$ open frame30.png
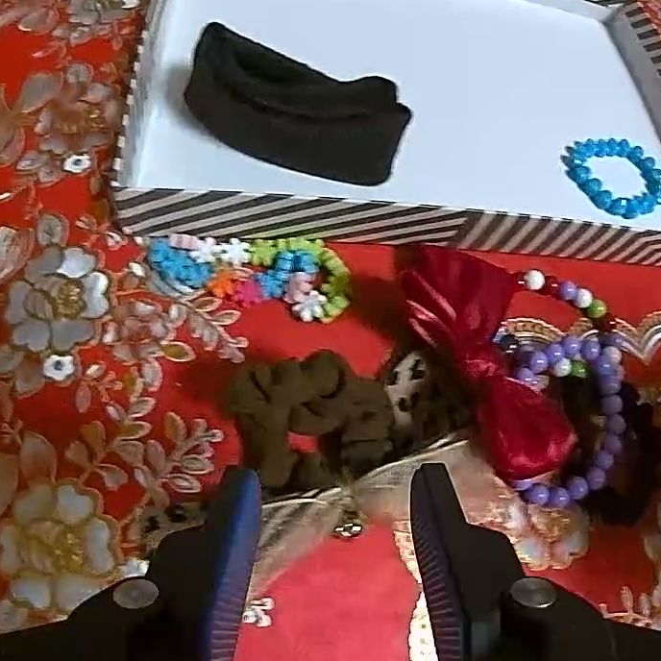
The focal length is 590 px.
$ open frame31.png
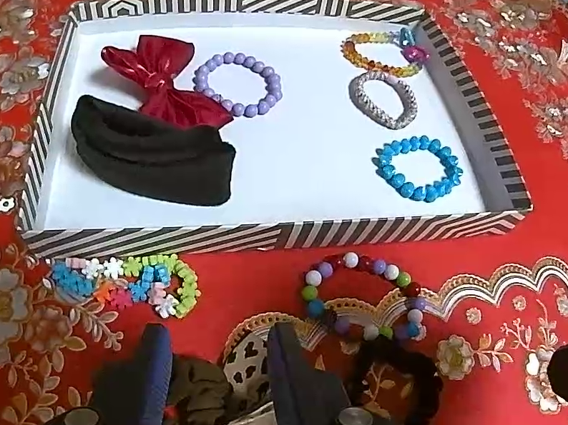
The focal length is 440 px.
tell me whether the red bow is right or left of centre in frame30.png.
Right
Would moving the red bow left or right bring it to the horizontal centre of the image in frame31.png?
Right
